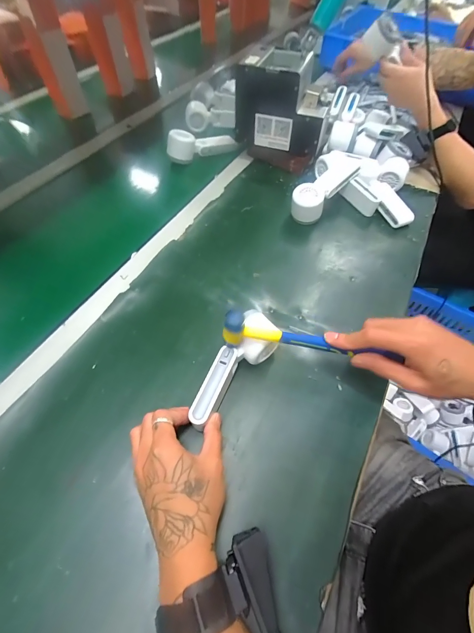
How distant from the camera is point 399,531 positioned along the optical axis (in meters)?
0.382

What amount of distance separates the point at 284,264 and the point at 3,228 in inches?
33.70

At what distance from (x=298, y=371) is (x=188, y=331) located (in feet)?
0.545

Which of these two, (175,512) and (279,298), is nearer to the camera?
(175,512)

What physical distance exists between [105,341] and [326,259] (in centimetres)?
38.2

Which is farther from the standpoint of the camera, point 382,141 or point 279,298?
point 382,141

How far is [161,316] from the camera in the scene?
1.499ft

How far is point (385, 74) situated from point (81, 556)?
937mm

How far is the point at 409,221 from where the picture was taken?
22.96 inches

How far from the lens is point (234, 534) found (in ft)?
1.009

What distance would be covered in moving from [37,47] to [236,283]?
733 millimetres

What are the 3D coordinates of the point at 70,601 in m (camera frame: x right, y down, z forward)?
(-0.155, 0.265, 0.287)

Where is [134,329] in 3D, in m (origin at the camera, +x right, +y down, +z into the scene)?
(-0.147, 0.019, 0.442)

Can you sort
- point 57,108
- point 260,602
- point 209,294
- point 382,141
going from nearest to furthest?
point 260,602 < point 209,294 < point 382,141 < point 57,108

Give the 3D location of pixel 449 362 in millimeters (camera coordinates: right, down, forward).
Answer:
(207, 45, 300)

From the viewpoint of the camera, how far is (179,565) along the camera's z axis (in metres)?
0.254

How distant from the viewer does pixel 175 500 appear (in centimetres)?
27.6

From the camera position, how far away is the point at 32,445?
1.136 feet

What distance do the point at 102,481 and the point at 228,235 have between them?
16.53 inches

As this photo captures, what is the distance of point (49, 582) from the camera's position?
29.4 centimetres

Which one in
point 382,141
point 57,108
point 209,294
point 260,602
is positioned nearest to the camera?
point 260,602

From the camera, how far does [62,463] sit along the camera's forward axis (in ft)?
1.133

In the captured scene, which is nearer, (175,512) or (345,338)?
(175,512)
